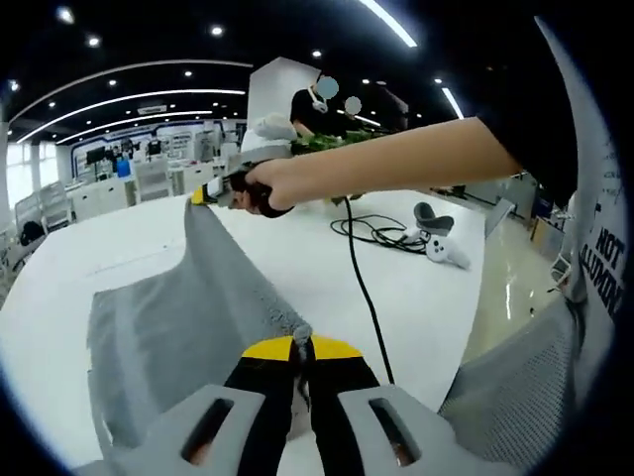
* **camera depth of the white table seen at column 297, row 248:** 49.6 centimetres
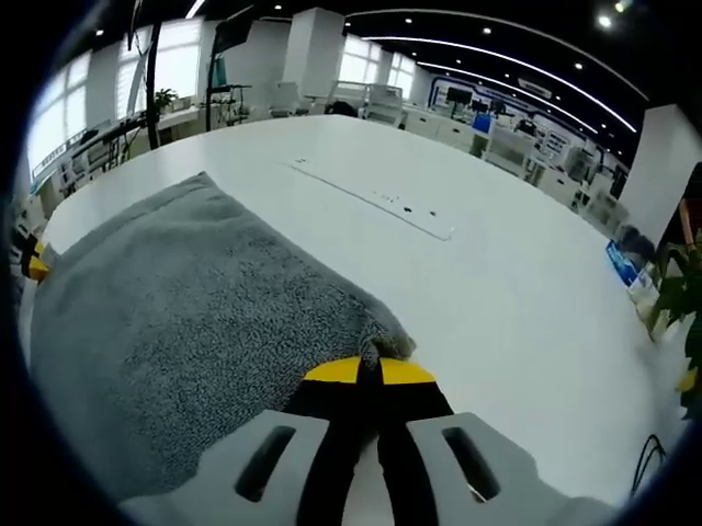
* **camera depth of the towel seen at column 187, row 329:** 10.5 centimetres
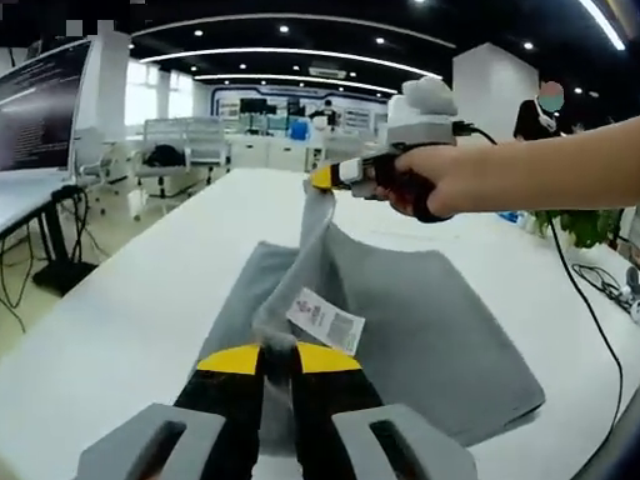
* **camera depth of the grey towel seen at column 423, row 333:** 28.4 centimetres
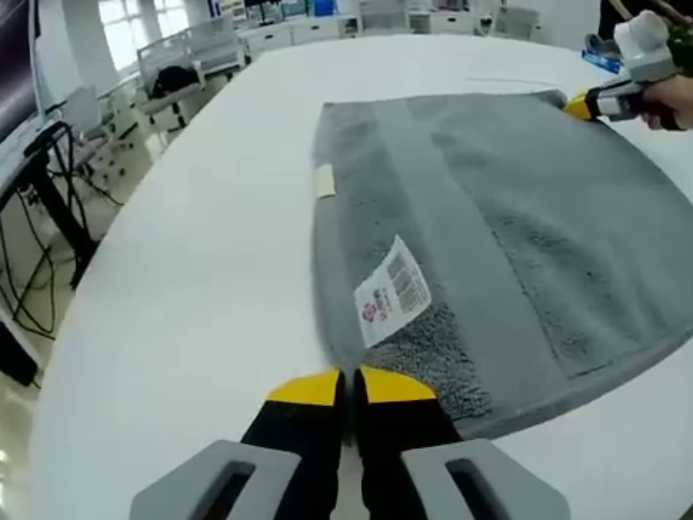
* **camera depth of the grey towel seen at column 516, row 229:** 15.6 centimetres
